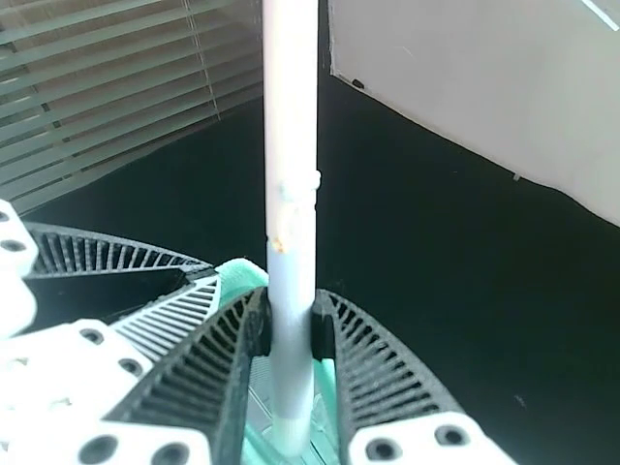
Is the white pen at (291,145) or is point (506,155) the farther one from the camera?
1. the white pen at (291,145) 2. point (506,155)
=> 2
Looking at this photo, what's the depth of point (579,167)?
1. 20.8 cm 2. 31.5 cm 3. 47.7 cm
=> 3
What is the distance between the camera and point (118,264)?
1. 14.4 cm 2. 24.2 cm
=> 1
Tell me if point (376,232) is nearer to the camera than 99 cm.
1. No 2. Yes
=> 2
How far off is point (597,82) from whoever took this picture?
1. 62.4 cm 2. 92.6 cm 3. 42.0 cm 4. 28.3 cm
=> 3
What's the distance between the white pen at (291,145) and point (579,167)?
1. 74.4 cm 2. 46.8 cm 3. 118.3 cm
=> 2
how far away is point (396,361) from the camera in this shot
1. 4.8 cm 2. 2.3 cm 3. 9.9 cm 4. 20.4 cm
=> 3
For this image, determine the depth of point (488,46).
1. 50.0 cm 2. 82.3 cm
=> 1
